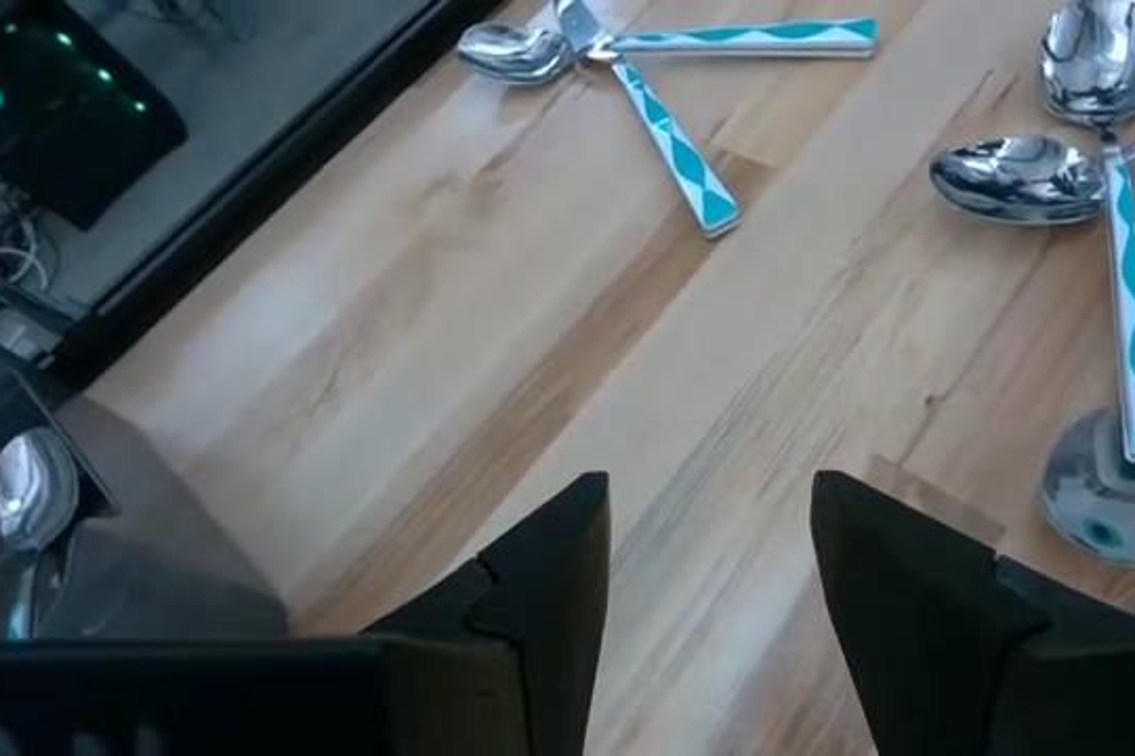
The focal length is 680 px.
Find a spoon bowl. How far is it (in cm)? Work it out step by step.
Pixel: (1018, 179)
Edges: (934, 180), (1104, 180)
Size in pixels = 1104 - 934 = 170 px
Real size ≈ 5.1 cm
Distance = focal length · real size / size in pixels = 680 · 5.1 / 170 = 20.4 cm
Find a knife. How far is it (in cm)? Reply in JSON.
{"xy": [711, 200], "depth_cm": 25.6}
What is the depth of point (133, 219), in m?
1.999
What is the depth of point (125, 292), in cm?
32.6
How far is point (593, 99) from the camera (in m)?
0.322
